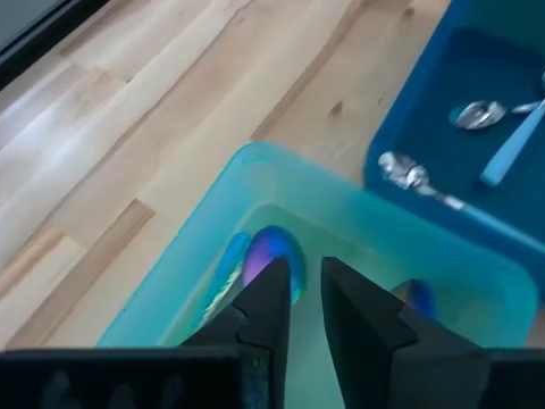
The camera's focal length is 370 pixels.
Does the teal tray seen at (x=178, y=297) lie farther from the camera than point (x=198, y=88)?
No.
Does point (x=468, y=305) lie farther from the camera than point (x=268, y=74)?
No.
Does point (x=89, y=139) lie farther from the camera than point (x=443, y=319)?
Yes.
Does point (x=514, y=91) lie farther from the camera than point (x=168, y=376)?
Yes.
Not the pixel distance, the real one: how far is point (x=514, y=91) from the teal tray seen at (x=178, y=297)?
About 0.331 m.
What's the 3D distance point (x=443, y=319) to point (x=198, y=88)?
About 0.277 m.
